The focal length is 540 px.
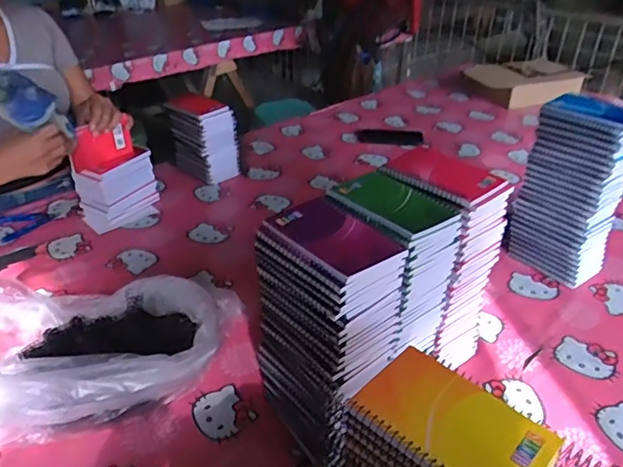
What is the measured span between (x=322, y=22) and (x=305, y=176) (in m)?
1.671

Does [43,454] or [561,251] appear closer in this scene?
[43,454]

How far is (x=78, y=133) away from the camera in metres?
1.041

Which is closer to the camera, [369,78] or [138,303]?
[138,303]

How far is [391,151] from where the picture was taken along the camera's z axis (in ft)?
4.635

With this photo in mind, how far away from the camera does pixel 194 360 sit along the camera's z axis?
685 mm

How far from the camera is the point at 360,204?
1.992 feet

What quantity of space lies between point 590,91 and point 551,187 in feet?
4.524

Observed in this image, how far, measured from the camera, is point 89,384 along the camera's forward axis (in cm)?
64.6

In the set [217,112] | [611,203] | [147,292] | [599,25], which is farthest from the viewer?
[599,25]

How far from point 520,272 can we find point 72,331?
759 millimetres

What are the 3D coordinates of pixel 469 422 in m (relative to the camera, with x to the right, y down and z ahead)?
(0.114, 0.136, 0.391)

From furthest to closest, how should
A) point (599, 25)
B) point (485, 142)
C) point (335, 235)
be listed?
1. point (599, 25)
2. point (485, 142)
3. point (335, 235)

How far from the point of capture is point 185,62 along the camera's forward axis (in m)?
2.470

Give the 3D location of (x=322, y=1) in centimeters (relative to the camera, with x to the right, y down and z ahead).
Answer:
(5.1, -112.0, 262.3)

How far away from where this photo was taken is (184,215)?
1.163m

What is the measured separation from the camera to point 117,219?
1.121 metres

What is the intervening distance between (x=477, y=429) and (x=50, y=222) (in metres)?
1.020

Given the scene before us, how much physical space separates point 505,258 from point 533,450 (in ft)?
2.291

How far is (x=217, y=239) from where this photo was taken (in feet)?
3.565

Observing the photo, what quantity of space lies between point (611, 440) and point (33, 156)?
98.0 cm

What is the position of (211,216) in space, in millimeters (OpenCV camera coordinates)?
(-215, -37, 1163)

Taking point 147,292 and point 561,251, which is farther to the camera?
point 561,251
